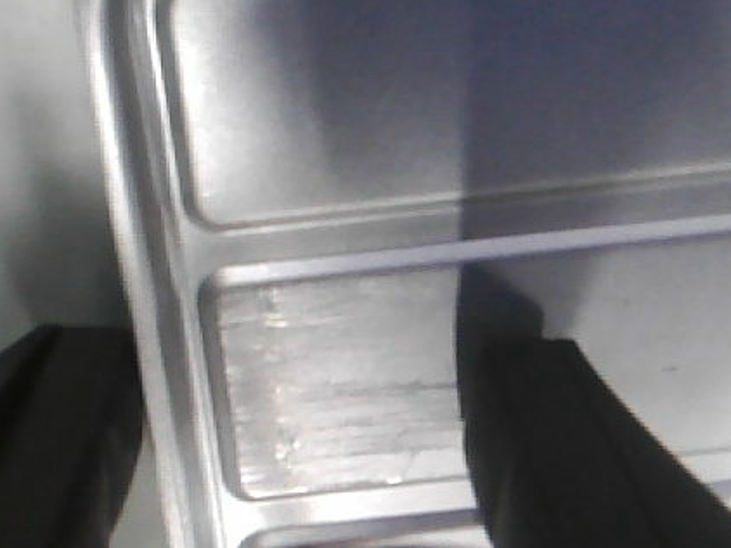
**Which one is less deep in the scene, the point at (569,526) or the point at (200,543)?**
Going with the point at (569,526).

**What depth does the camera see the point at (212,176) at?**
Maybe 10.5 centimetres.

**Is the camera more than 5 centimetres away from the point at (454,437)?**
yes

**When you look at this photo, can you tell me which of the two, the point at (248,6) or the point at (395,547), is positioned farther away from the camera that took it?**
The more distant is the point at (395,547).

